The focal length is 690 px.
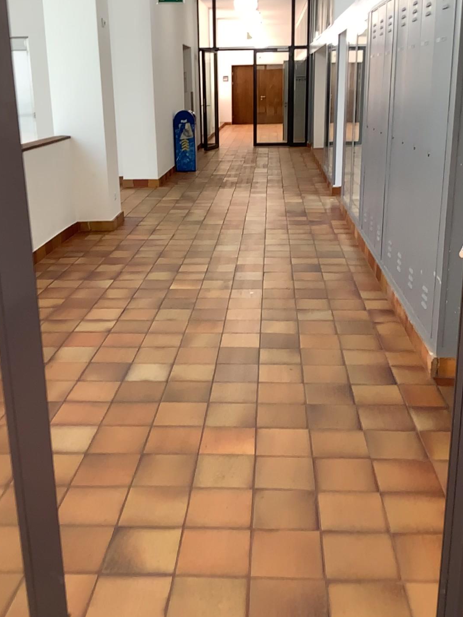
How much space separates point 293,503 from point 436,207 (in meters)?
1.88

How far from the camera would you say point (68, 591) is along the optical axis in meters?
2.25

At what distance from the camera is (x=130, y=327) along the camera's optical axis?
4.55m

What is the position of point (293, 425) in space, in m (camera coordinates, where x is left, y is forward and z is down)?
(-0.29, 3.29, 0.55)

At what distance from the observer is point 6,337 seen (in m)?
1.38

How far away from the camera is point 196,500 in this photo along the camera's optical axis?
272 cm

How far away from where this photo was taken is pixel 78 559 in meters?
2.41

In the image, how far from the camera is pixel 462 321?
144 centimetres

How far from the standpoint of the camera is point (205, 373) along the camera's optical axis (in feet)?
12.6

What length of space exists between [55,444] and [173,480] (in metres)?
0.65

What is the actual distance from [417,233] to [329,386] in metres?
1.12

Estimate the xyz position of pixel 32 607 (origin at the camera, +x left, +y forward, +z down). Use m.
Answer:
(0.44, 1.57, 0.66)

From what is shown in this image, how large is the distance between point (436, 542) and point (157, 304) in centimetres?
292

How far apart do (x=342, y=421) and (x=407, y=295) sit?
147 centimetres

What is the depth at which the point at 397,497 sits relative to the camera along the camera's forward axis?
2.71 meters

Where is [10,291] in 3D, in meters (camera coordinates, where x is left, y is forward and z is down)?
(0.43, 1.34, -0.03)

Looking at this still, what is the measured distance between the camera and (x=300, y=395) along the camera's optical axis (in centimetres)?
358
